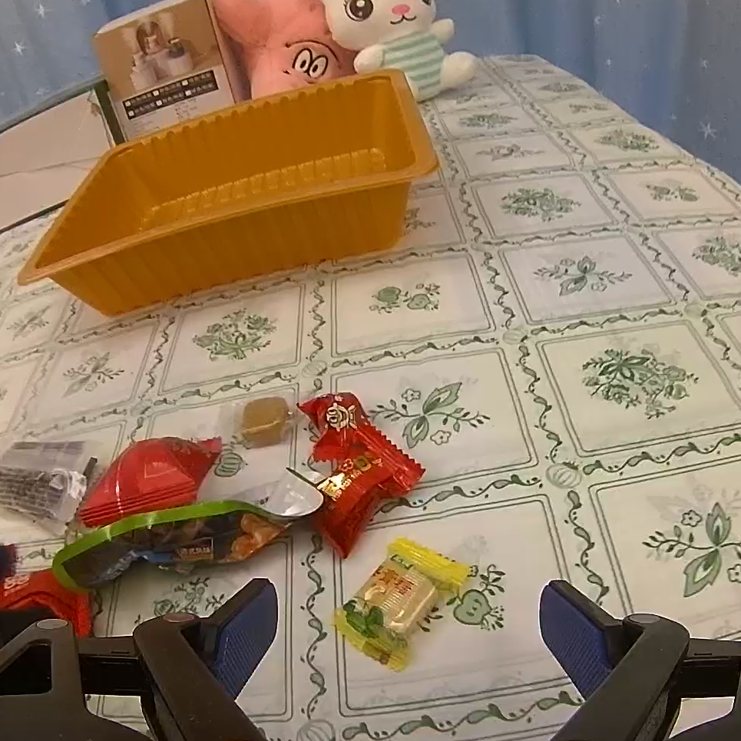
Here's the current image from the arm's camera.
Q: To blur out the part of the empty orange tray located at x=256, y=206 for privacy, which half of the image can stay sharp, left or right?
A: right
Q: With image rows numbered from the top starting at zero, is the row number of the yellow candy located at x=398, y=602 larger than that of the small brown candy located at x=266, y=419?
A: yes
Q: Which way, right or left in the image, would the white bunny plush located at x=402, y=22 be shoved if the small brown candy located at x=266, y=419 were pushed straight into it?
A: right
